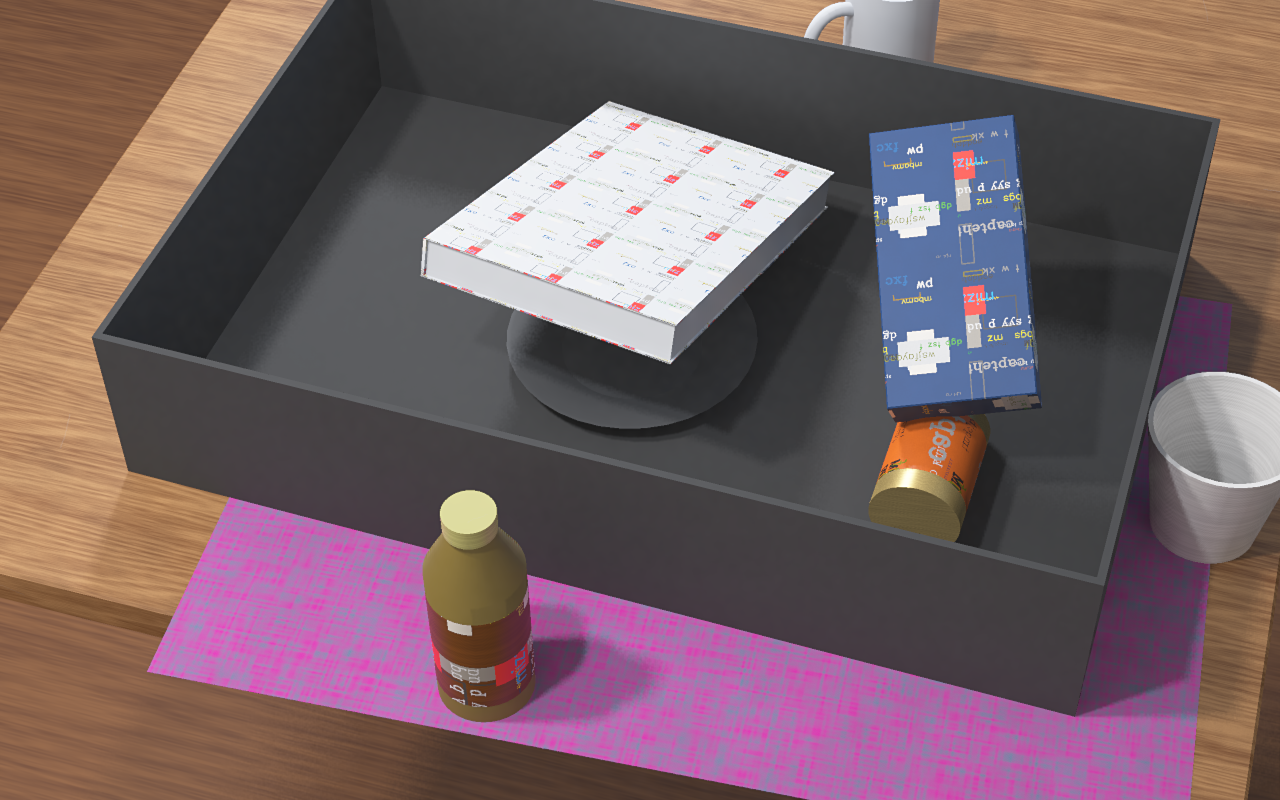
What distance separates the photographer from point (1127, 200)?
4.972ft

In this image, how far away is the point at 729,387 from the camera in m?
1.43

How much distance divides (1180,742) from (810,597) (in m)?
0.22

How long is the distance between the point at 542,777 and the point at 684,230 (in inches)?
35.53

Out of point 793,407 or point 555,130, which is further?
point 555,130

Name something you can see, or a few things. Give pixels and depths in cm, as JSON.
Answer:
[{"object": "bottle", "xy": [930, 475], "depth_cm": 132.8}]

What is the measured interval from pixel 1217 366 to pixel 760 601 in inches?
14.74

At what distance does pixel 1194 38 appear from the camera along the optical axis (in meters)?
1.70

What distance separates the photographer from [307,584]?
4.439ft

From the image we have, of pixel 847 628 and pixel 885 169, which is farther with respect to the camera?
pixel 885 169

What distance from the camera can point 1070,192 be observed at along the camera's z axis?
5.008ft

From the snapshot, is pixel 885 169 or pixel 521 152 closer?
pixel 885 169

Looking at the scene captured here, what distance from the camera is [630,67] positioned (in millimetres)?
1575

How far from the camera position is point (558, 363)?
57.58 inches

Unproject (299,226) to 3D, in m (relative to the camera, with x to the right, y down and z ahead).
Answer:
(-0.236, -0.120, 1.564)

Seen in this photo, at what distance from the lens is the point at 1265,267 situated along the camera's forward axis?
1.53 m

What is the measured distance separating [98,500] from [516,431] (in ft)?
0.86

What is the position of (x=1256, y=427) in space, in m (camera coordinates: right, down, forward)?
(0.370, 0.016, 1.352)
